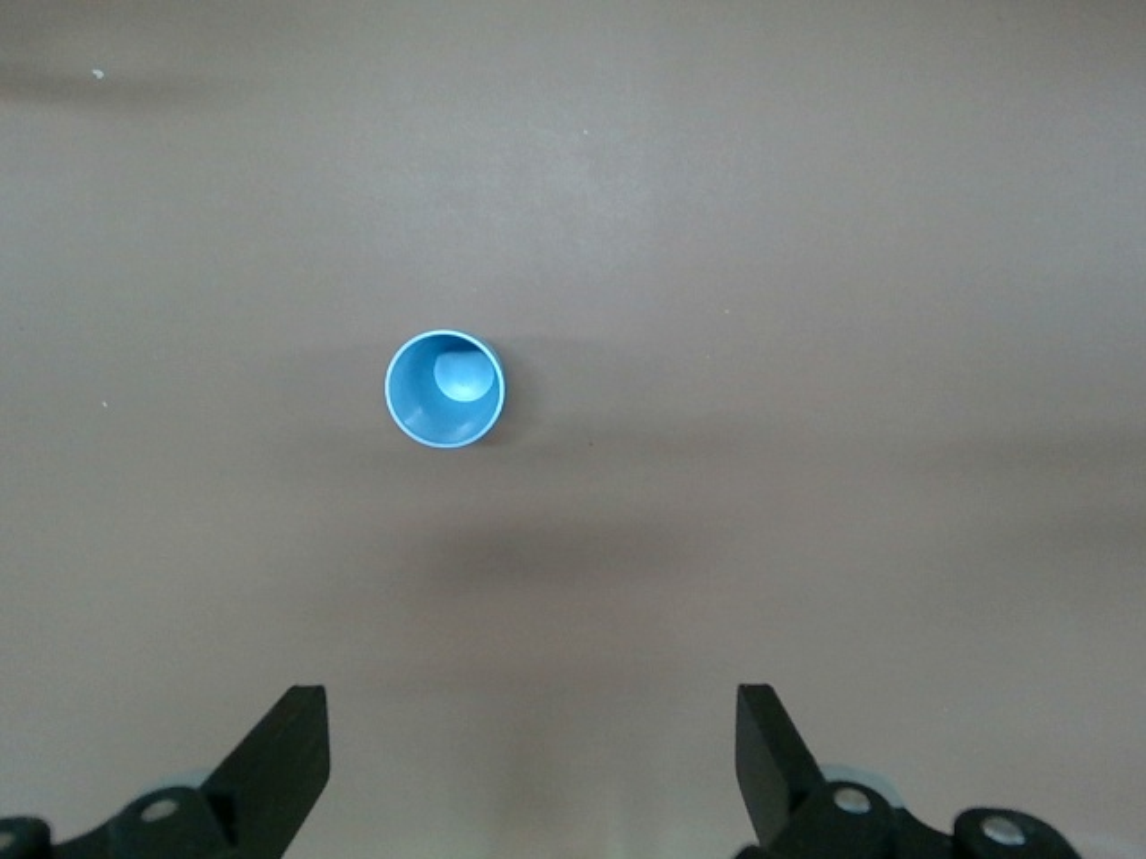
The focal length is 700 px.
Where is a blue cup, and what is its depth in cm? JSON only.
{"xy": [443, 376], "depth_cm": 55.3}
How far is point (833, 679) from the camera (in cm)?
62.6
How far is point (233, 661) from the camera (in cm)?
60.6
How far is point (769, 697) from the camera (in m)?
0.14
